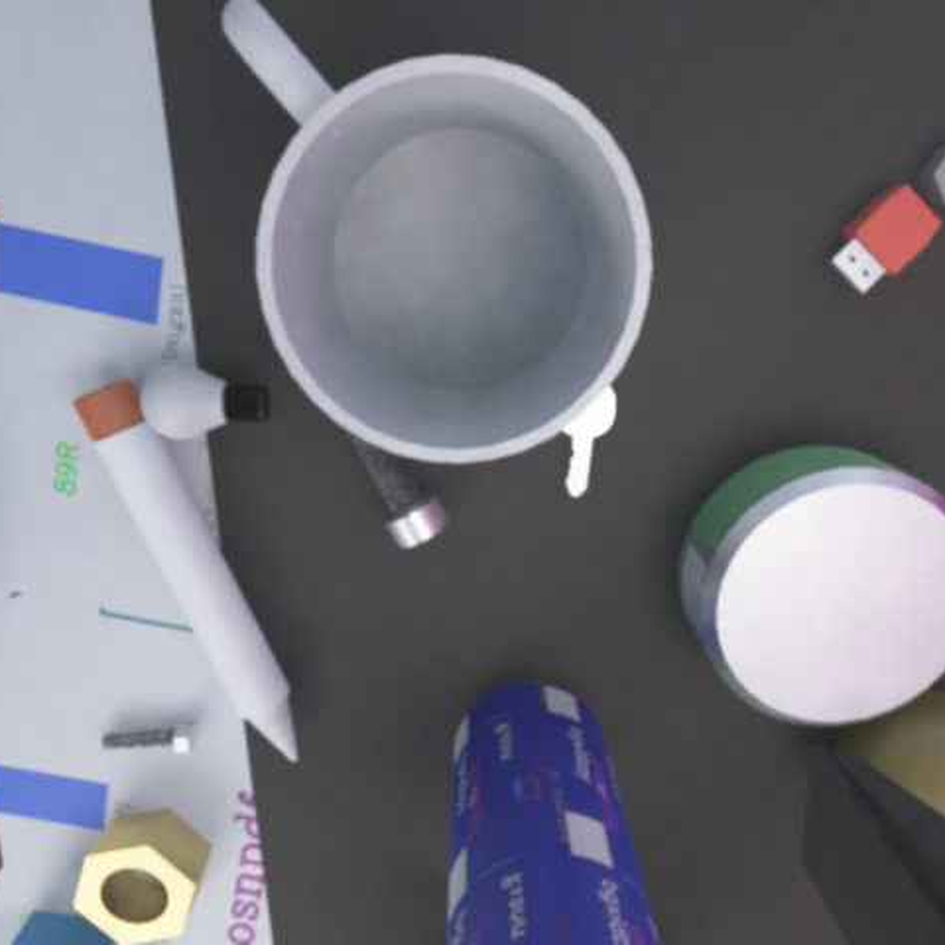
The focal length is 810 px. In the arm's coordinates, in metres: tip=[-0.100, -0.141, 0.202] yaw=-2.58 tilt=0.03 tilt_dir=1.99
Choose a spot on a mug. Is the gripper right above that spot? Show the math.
Mug: pixel (445, 249)
Where the gripper would land: (450, 431)
Offset right in the image: about -0.001 m
Offset up in the image: about 0.057 m
Image right, in the arm's axes = (cos(yaw), sin(yaw)) = (cos(-2.58), sin(-2.58)) = (-0.846, -0.533)
Image up, in the arm's axes = (-sin(yaw), cos(yaw)) = (0.533, -0.846)
Move = offset right * image right + offset up * image up = -0.001 * (-0.846, -0.533) + 0.057 * (0.533, -0.846) = (0.031, -0.048) m
Goal = tip + move = (-0.100, -0.141) + (0.031, -0.048) = (-0.069, -0.189) m
Length of the move = sqrt(0.031^2 + (-0.048)^2) = 0.057 m
Lined up (within 0.02 m)? 0.057 >= 0.02, so no
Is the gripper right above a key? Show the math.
Key: pixel (583, 436)
Where the gripper would land: (450, 431)
Offset right in the image: about 0.043 m
Offset up in the image: about -0.001 m
Image right, in the arm's axes = (cos(yaw), sin(yaw)) = (cos(-2.58), sin(-2.58)) = (-0.846, -0.533)
Image up, in the arm's axes = (-sin(yaw), cos(yaw)) = (0.533, -0.846)
Move = offset right * image right + offset up * image up = 0.043 * (-0.846, -0.533) + (-0.001) * (0.533, -0.846) = (-0.037, -0.022) m
Goal = tip + move = (-0.100, -0.141) + (-0.037, -0.022) = (-0.137, -0.163) m
Length of the move = sqrt((-0.037)^2 + (-0.022)^2) = 0.043 m
Lined up (within 0.02 m)? 0.043 >= 0.02, so no
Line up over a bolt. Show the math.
Bolt: pixel (404, 497)
Where the gripper would land: (450, 431)
Offset right in the image: about -0.013 m
Offset up in the image: about -0.018 m
Image right, in the arm's axes = (cos(yaw), sin(yaw)) = (cos(-2.58), sin(-2.58)) = (-0.846, -0.533)
Image up, in the arm's axes = (-sin(yaw), cos(yaw)) = (0.533, -0.846)
Move = offset right * image right + offset up * image up = -0.013 * (-0.846, -0.533) + (-0.018) * (0.533, -0.846) = (0.001, 0.022) m
Goal = tip + move = (-0.100, -0.141) + (0.001, 0.022) = (-0.099, -0.119) m
Length of the move = sqrt(0.001^2 + 0.022^2) = 0.022 m
Lined up to begin with (within 0.02 m)? 0.022 >= 0.02, so no
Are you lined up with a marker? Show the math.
Marker: pixel (188, 558)
Where the gripper would land: (450, 431)
Offset right in the image: about -0.083 m
Offset up in the image: about -0.035 m
Image right, in the arm's axes = (cos(yaw), sin(yaw)) = (cos(-2.58), sin(-2.58)) = (-0.846, -0.533)
Image up, in the arm's axes = (-sin(yaw), cos(yaw)) = (0.533, -0.846)
Move = offset right * image right + offset up * image up = -0.083 * (-0.846, -0.533) + (-0.035) * (0.533, -0.846) = (0.052, 0.074) m
Goal = tip + move = (-0.100, -0.141) + (0.052, 0.074) = (-0.048, -0.067) m
Length of the move = sqrt(0.052^2 + 0.074^2) = 0.090 m
Lined up (within 0.02 m)? 0.090 >= 0.02, so no
